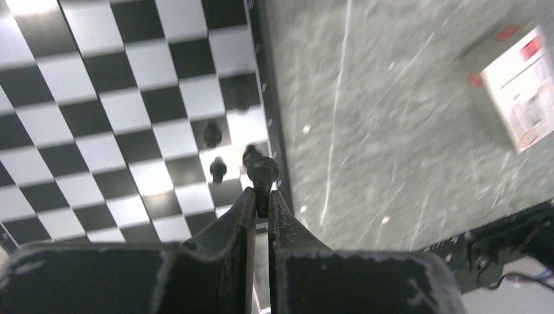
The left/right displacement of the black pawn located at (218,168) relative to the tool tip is 4.8 centimeters left.
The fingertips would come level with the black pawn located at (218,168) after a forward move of 7.7 centimeters.
